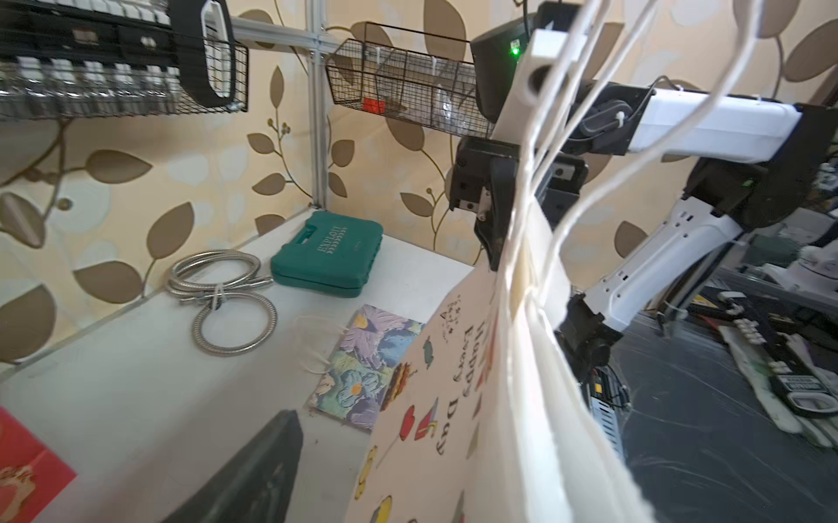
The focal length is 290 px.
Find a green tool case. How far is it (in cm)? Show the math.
Position in the image: (324, 260)
Edge pixels: (286, 243), (372, 262)
Size in the image = √((372 − 286)² + (262 − 243)²) = 88 px
Physical size ≈ 18.9 cm
Depth = focal length × physical size / size in the image = 290 × 18.9 / 88 = 62.3 cm
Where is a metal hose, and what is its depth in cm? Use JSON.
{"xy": [190, 291], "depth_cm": 53.1}
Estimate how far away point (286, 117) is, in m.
0.74
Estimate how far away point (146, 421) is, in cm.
38.0
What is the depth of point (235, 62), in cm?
42.1
